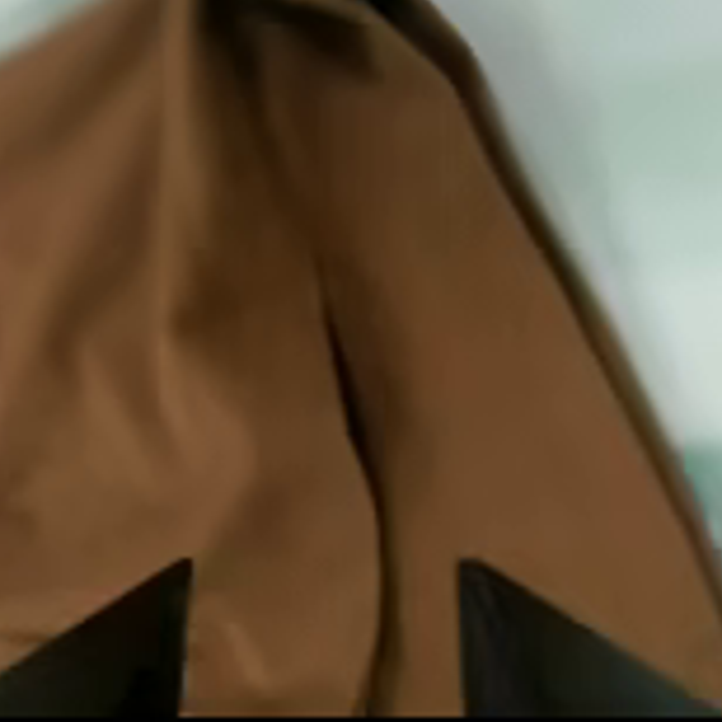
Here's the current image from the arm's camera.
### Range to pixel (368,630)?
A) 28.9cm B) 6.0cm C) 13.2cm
A

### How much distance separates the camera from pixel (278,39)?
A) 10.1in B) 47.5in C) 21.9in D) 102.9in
A

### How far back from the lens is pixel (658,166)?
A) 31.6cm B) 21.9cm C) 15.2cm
B

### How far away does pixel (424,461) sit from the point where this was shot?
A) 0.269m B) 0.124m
A

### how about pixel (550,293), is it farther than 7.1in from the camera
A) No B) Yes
B

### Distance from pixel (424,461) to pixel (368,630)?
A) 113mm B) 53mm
B

